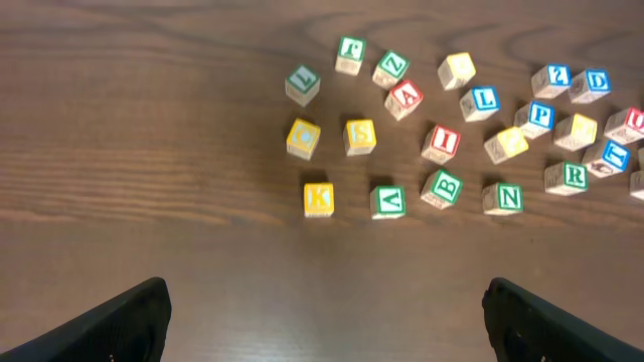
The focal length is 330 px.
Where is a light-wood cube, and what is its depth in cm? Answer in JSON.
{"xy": [506, 145], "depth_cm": 37.7}
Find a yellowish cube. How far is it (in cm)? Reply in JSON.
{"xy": [303, 139], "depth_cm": 35.6}
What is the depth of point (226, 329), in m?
0.329
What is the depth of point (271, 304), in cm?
33.9
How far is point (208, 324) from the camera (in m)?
0.329
